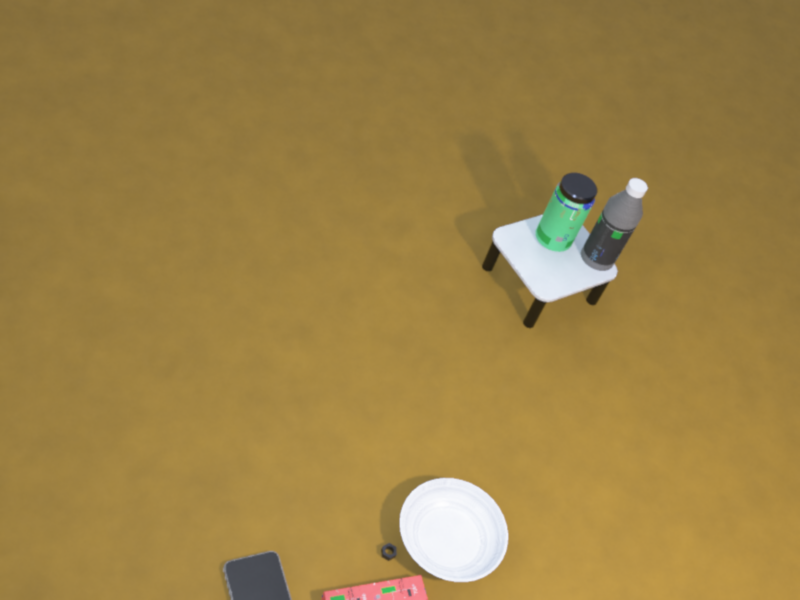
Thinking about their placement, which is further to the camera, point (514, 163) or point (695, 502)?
point (514, 163)

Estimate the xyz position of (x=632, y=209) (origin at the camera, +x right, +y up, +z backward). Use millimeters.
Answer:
(367, 143, -1550)

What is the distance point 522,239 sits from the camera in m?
1.657

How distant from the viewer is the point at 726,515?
4.923 feet

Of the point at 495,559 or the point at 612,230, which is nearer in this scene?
the point at 495,559

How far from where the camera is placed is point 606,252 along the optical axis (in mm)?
1615

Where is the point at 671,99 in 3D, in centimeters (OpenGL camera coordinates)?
(59.6, 44.0, -215.4)

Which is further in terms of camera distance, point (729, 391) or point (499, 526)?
point (729, 391)

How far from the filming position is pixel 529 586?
1356 mm

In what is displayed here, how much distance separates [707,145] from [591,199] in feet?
2.103

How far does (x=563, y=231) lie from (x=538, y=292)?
112 millimetres

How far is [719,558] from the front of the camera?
1.450 metres

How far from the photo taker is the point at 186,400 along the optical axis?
1.421 m

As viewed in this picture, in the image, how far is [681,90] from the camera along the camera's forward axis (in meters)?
2.184

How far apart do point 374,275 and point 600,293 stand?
1.284 feet

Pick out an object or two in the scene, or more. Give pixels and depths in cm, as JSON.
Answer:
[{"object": "jar", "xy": [566, 212], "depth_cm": 157.9}]

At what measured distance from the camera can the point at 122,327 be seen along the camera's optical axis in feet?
4.840

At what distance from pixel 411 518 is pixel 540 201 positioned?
2.414 feet
